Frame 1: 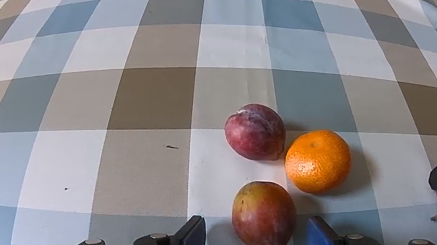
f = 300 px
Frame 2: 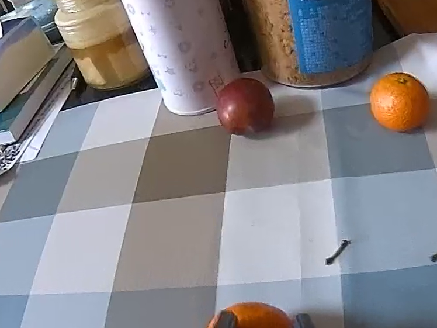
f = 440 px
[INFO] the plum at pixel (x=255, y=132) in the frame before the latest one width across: 3.8 centimetres.
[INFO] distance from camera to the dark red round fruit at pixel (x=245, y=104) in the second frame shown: 26.8 centimetres.
